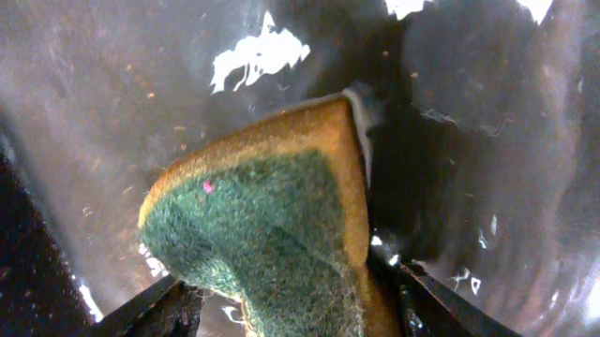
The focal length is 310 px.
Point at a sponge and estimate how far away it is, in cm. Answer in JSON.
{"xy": [255, 226], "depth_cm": 6.7}
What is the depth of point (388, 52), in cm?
6.9
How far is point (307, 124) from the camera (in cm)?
6.7
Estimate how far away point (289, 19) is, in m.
0.070
